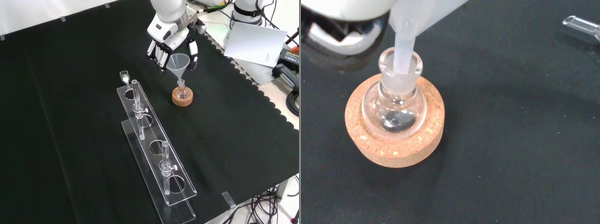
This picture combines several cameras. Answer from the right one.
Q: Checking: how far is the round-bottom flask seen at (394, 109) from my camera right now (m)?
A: Roughly 0.212 m from the viewpoint.
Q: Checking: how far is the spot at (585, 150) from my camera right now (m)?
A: Roughly 0.257 m from the viewpoint.
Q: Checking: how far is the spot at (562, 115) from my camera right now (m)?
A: Roughly 0.272 m from the viewpoint.
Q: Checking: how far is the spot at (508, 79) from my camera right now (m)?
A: Roughly 0.285 m from the viewpoint.
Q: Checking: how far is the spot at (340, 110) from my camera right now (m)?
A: Roughly 0.255 m from the viewpoint.
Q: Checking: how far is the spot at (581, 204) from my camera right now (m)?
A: Roughly 0.235 m from the viewpoint.
